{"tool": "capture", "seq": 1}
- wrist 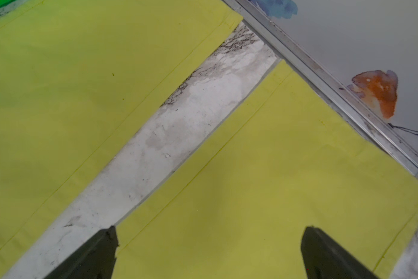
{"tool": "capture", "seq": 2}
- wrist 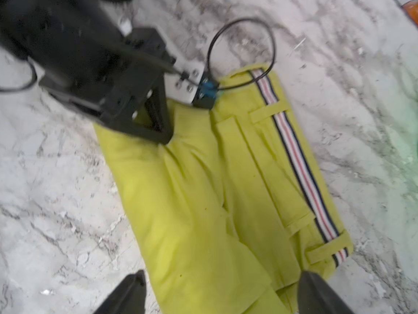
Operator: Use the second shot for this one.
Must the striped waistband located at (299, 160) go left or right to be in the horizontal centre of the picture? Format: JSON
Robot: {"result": "left"}
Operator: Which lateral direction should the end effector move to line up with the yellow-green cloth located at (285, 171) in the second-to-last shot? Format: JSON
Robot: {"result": "right"}
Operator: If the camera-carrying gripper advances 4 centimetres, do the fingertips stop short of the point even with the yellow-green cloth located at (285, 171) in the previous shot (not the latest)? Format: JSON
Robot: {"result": true}
